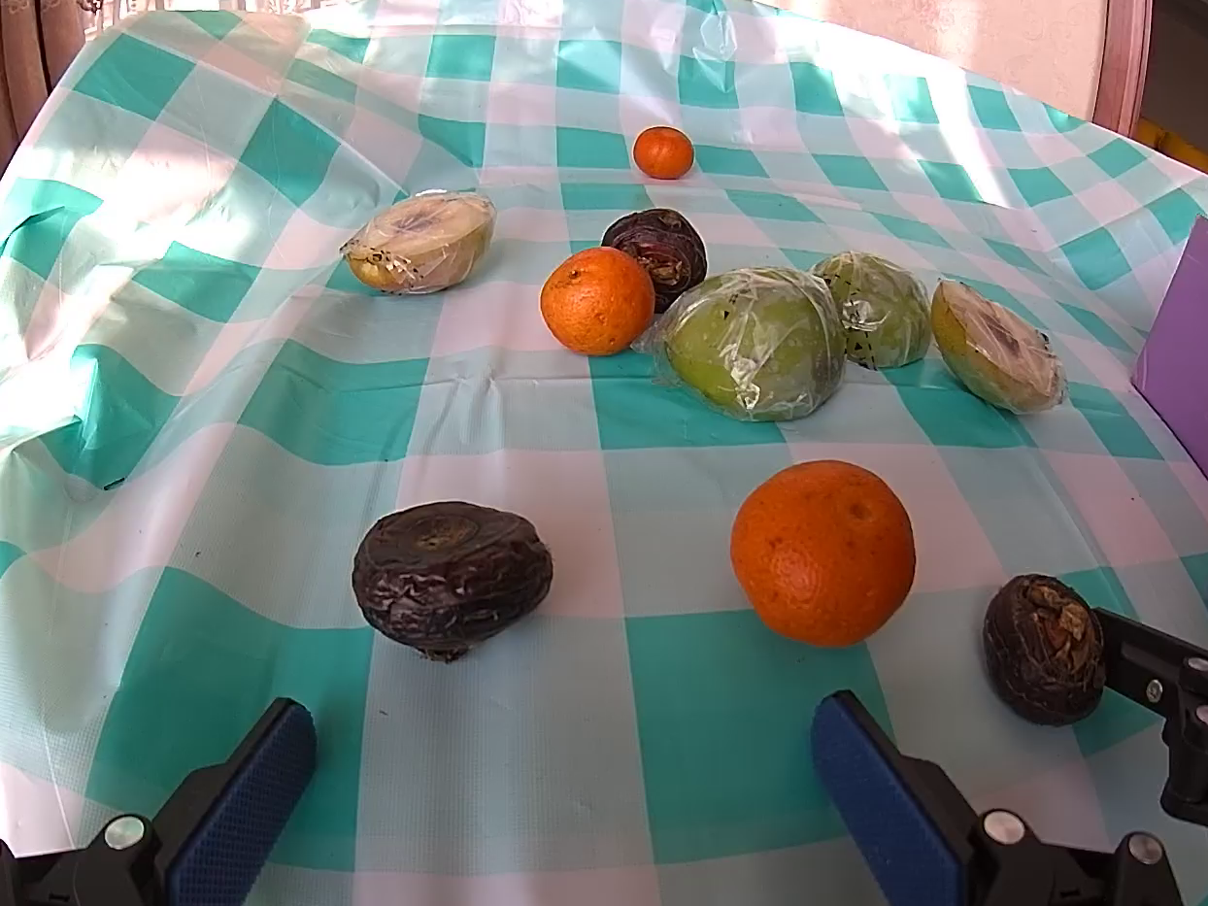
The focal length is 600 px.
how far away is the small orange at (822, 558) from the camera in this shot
106 millimeters
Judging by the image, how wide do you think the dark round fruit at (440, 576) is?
38 millimeters
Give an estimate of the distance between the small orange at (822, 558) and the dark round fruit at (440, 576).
72 millimeters
